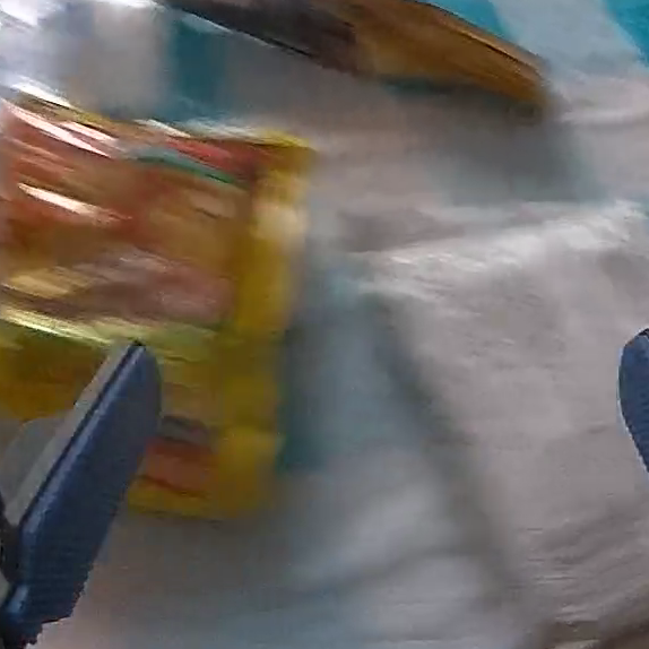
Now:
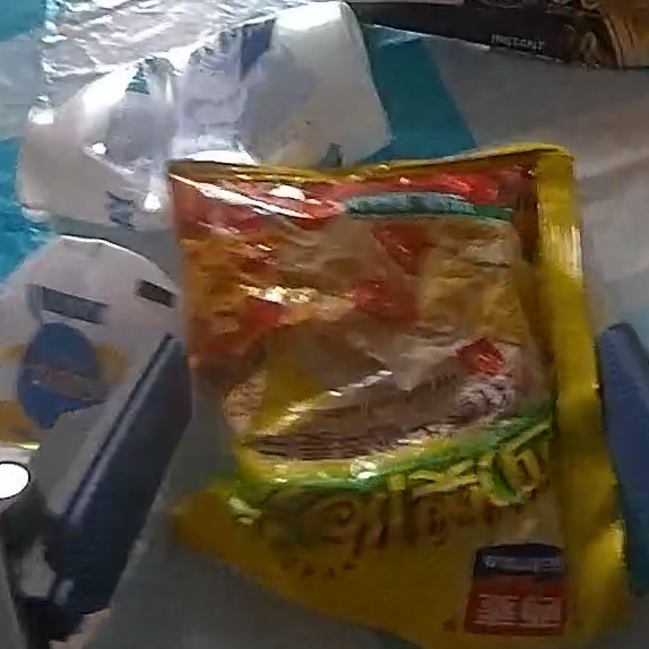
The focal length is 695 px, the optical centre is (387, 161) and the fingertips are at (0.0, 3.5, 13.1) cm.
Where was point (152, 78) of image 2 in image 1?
out of view
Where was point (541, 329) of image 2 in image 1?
[239, 269]
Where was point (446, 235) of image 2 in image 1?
[187, 188]
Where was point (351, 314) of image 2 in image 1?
[105, 227]
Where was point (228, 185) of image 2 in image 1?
[43, 118]
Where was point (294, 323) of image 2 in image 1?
[62, 224]
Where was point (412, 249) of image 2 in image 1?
[160, 192]
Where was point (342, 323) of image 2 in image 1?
[96, 232]
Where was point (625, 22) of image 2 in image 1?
[374, 41]
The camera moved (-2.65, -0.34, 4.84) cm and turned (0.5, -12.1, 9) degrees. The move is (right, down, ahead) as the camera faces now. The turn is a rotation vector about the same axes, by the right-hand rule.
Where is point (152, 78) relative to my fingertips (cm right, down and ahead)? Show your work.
In image 1: out of view, so can't triangulate
Depth ~ 17.2 cm
Right of the camera ~ -6.1 cm
Down from the camera ~ -2.1 cm
From the fingertips = (right, down, depth) - fingertips = (-6.1, -2.1, 17.2) - (0.0, 3.5, 13.1) = (-6.1, -5.6, 4.1) cm
Between the fingers? no
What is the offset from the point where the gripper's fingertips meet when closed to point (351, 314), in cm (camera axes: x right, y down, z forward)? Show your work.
In image 1: (105, 227)
Lens distortion: too large to triangulate
Depth ~ 11.4 cm
Right of the camera = (x - centre x) * depth / focal length = (351 - 387) * 11.4 / 695 = -0.6 cm
Down from the camera = (y - centre y) * depth / focal length = (314 - 161) * 11.4 / 695 = 2.5 cm
From the fingertips = (right, down, depth) - fingertips = (-0.6, 2.5, 11.4) - (0.0, 3.5, 13.1) = (-0.6, -1.0, -1.7) cm
Between the fingers? maybe
